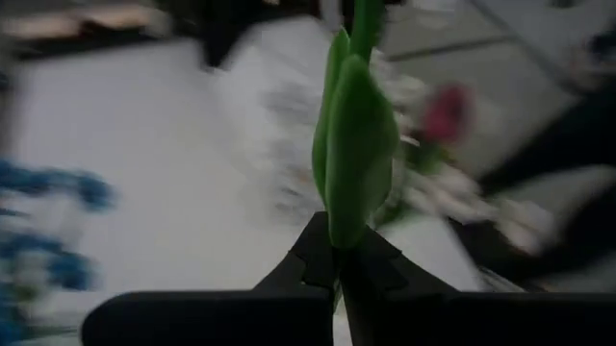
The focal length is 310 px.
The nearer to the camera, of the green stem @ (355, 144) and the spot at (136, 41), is the green stem @ (355, 144).
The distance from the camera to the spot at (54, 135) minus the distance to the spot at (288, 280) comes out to 0.550 m.
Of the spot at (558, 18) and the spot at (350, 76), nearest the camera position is the spot at (350, 76).
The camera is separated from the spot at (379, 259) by 0.071 m.
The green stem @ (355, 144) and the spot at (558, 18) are 3.155 m apart.
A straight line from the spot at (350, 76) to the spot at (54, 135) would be 0.751 m long.
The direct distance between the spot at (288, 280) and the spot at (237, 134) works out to 0.588 m.
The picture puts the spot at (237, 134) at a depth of 0.623 m.
